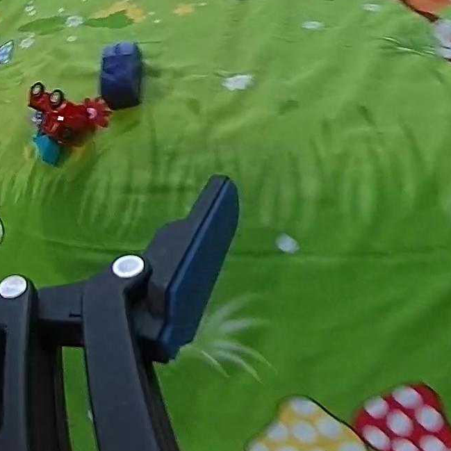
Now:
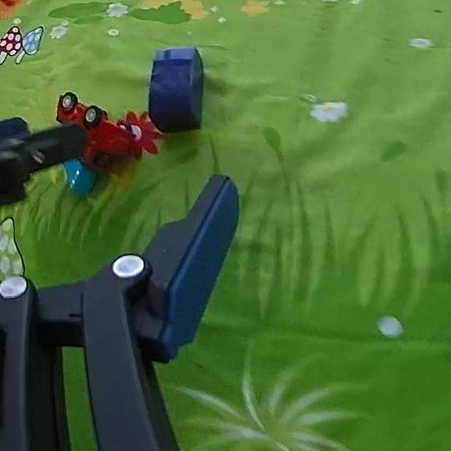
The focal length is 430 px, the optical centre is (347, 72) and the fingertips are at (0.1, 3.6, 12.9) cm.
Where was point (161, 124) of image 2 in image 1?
[111, 104]
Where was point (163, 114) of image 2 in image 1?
[112, 96]
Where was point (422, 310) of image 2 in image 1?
[313, 230]
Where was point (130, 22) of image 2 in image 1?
[85, 30]
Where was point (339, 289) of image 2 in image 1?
[246, 216]
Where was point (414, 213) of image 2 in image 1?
[304, 154]
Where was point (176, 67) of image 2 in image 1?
[120, 58]
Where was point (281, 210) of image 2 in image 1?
[199, 158]
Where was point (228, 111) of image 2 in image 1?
[162, 89]
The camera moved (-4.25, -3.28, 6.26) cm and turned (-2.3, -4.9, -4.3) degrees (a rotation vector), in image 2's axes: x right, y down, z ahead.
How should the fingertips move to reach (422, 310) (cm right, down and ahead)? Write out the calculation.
Same point in image 1: (313, 230)
Lens distortion: too large to triangulate
Estimated depth ≈ 18.2 cm
Right of the camera ≈ 3.6 cm
Down from the camera ≈ 11.5 cm
Offset = (right, down, depth) - fingertips = (3.6, 11.5, 18.2) - (0.1, 3.6, 12.9) = (3.5, 7.9, 5.3) cm
Between the fingers? no
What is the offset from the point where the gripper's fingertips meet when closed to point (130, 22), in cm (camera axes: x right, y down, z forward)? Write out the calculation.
Same point in image 1: (85, 30)
Lens distortion: too large to triangulate
Estimated depth ≈ 30.8 cm
Right of the camera ≈ -17.2 cm
Down from the camera ≈ -4.0 cm
Offset = (right, down, depth) - fingertips = (-17.2, -4.0, 30.8) - (0.1, 3.6, 12.9) = (-17.3, -7.6, 17.9) cm
Between the fingers? no
